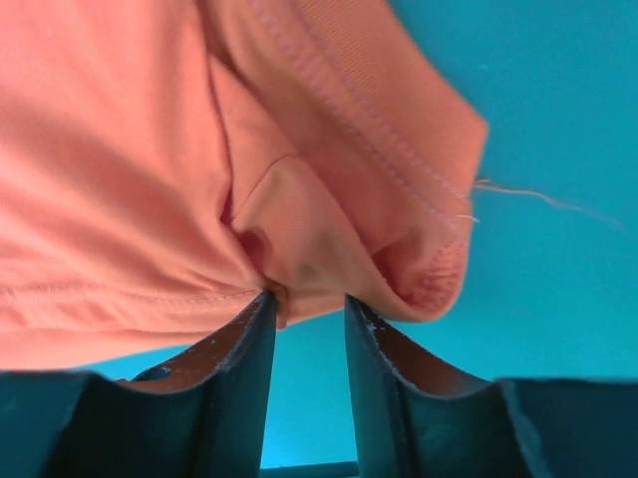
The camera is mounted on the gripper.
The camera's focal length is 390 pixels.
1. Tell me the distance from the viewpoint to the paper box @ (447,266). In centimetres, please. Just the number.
Not in view
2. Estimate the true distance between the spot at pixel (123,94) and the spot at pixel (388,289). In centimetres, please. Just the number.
10.2
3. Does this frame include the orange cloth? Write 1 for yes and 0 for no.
1
